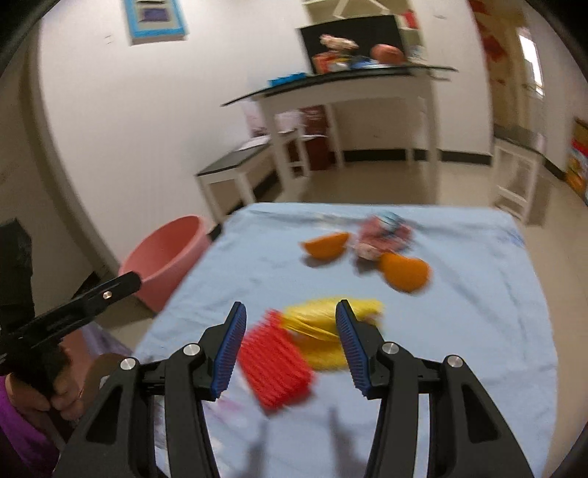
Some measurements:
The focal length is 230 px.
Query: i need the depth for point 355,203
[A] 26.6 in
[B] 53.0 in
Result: B
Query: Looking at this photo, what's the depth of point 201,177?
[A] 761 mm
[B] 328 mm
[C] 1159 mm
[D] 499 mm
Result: C
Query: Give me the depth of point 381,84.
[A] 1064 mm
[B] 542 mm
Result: B
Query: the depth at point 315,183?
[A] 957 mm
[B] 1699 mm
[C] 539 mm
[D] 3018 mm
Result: B
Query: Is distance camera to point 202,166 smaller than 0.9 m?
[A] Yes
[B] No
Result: B
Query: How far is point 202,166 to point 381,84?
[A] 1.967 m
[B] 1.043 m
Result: B
